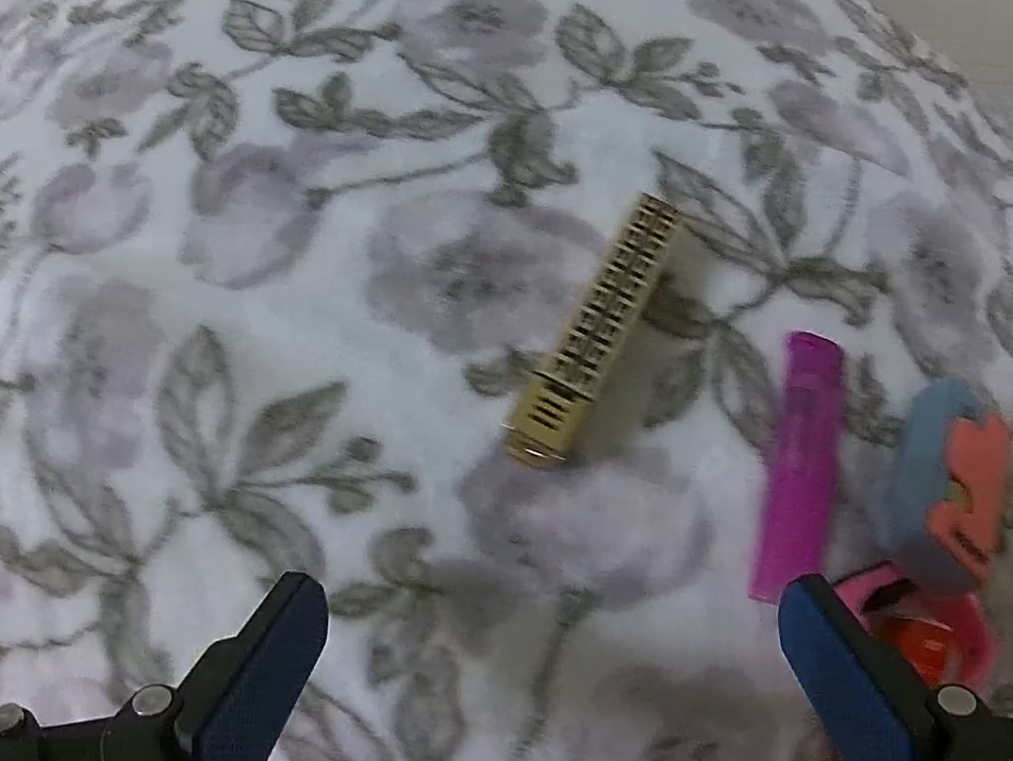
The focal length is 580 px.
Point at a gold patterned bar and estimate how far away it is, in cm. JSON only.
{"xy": [564, 385], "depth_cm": 13.7}
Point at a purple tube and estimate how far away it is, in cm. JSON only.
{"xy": [800, 487], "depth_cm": 14.7}
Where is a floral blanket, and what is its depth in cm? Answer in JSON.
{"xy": [192, 265], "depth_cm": 15.1}
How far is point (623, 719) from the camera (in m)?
0.135
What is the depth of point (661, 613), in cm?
14.4
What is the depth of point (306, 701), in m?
0.127
